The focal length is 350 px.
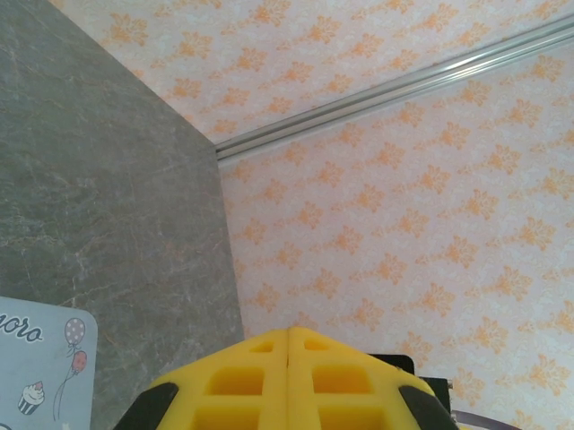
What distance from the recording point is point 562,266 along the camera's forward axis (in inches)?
22.28

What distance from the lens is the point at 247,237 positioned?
750mm

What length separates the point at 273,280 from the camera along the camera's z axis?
71.2 cm

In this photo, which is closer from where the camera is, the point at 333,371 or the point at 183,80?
the point at 333,371

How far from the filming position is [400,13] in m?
0.547

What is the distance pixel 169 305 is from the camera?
0.455 meters

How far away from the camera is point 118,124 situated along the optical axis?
0.460 meters

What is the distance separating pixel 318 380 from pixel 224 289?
561mm

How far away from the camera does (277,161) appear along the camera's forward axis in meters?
0.771

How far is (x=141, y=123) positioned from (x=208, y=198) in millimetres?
190

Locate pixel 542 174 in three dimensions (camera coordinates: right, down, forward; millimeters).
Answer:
(451, -72, 606)

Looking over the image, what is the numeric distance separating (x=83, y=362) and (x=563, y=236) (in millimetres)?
689

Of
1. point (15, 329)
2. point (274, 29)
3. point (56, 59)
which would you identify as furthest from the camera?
point (274, 29)

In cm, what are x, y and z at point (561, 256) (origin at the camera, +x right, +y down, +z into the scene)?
(45.5, 6.7, 56.9)

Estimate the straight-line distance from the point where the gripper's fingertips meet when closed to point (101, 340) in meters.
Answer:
0.314

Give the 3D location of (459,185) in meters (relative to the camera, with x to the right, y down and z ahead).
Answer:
(0.325, -0.055, 0.644)

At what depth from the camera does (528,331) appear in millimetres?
560

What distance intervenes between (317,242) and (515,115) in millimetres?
434

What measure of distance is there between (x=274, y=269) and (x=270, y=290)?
0.044 m

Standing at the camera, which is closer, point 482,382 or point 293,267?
point 482,382

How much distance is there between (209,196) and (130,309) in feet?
1.016

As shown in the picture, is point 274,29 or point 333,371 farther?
point 274,29

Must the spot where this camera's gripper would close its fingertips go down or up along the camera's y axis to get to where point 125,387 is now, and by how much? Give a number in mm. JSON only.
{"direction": "down", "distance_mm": 137}

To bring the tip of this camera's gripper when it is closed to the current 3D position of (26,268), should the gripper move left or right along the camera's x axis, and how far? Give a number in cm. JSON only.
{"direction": "left", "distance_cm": 21.2}

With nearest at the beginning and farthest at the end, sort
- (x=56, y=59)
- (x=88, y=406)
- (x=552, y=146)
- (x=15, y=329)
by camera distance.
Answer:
(x=15, y=329) < (x=88, y=406) < (x=56, y=59) < (x=552, y=146)

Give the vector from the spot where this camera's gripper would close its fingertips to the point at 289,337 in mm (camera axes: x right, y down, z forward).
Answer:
(0, -6, -10)

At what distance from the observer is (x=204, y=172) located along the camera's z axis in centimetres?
67.5
